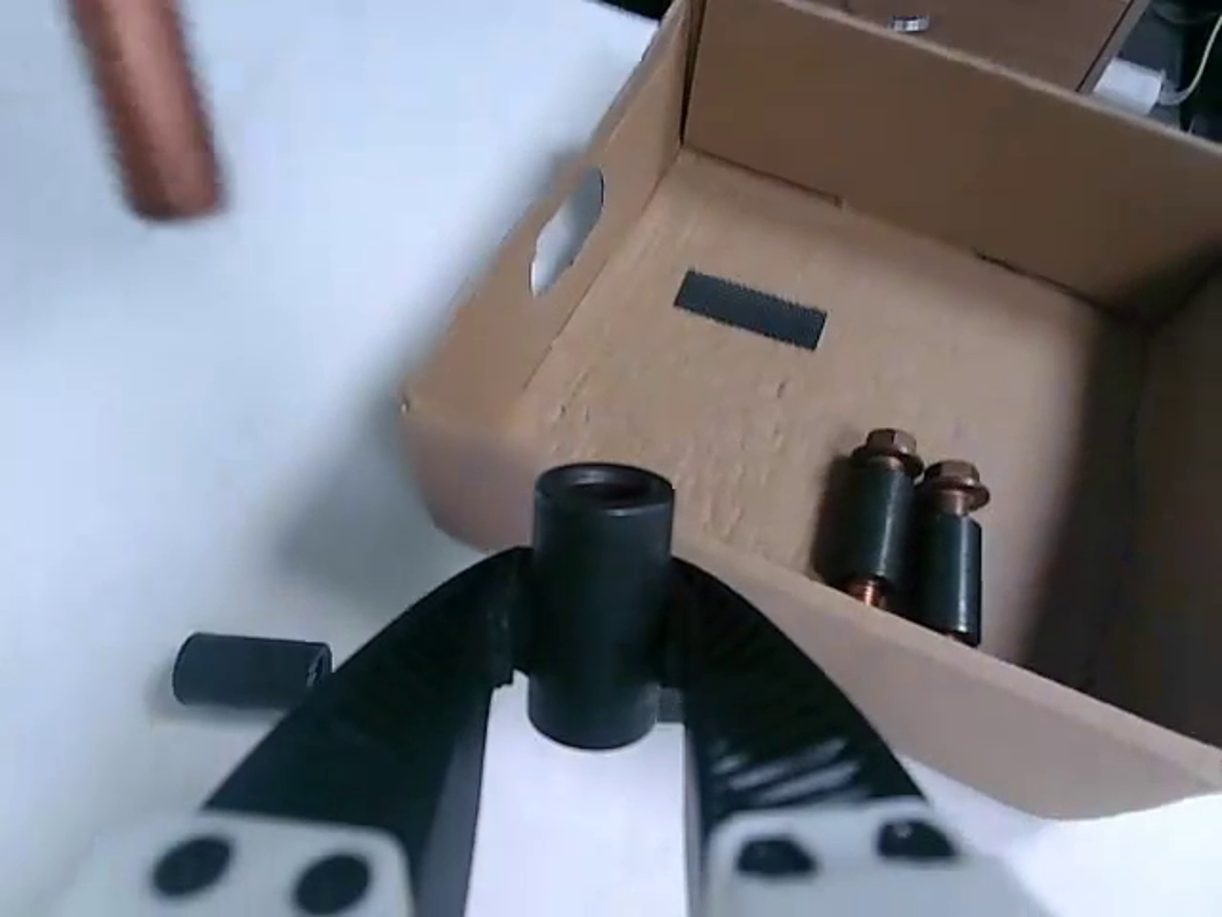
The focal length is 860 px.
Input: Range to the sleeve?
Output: Somewhere near 12.4 cm.
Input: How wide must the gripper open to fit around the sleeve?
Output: Around 2.0 cm, I'd say.
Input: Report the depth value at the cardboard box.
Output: 28.3 cm.
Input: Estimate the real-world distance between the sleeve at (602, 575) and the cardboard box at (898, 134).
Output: They're about 22.1 cm apart.
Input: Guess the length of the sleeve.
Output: I'd say 4.4 cm.
